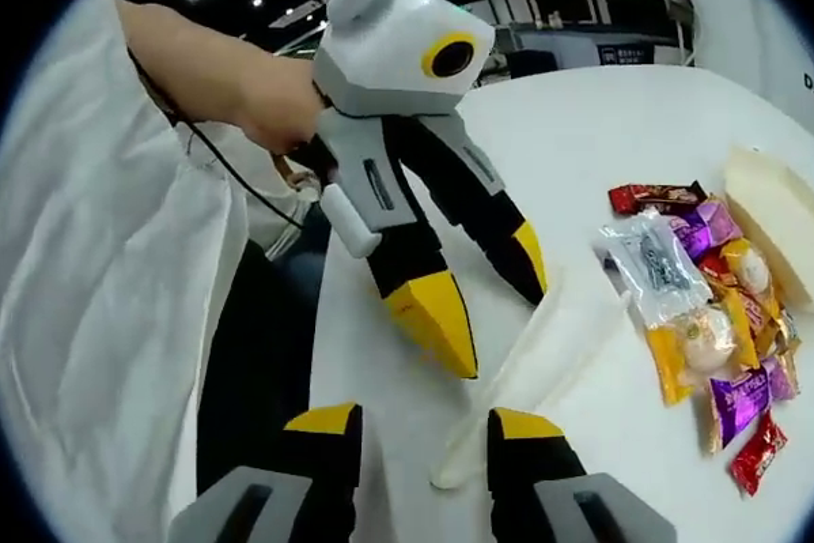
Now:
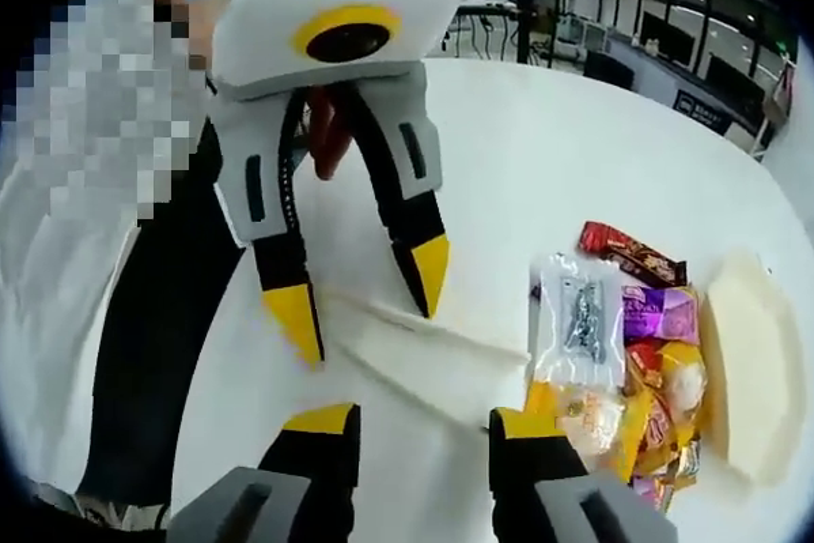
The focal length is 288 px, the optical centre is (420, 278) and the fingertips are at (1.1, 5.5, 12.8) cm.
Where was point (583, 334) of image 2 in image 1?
[662, 274]
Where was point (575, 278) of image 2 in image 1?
[631, 236]
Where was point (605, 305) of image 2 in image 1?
[664, 245]
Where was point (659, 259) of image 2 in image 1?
[677, 189]
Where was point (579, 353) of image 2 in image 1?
[668, 290]
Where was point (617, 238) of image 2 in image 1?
[639, 191]
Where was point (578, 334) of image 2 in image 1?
[658, 276]
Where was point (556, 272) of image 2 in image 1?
[615, 240]
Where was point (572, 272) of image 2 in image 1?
[627, 233]
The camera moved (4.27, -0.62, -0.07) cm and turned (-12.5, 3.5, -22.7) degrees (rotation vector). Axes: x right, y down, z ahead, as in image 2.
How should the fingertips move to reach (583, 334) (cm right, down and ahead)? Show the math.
Match in image 1: (662, 274)
Lens distortion: too large to triangulate
Depth ~ 13.9 cm
Right of the camera ~ 9.0 cm
Down from the camera ~ 3.1 cm
From the fingertips = (right, down, depth) - fingertips = (9.0, 3.1, 13.9) - (1.1, 5.5, 12.8) = (7.9, -2.4, 1.1) cm
Between the fingers? no
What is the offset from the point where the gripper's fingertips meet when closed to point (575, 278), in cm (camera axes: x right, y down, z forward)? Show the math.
Match in image 1: (631, 236)
Lens distortion: too large to triangulate
Depth ~ 15.7 cm
Right of the camera ~ 9.4 cm
Down from the camera ~ 0.0 cm
From the fingertips = (right, down, depth) - fingertips = (9.4, 0.0, 15.7) - (1.1, 5.5, 12.8) = (8.3, -5.5, 2.9) cm
Between the fingers? no
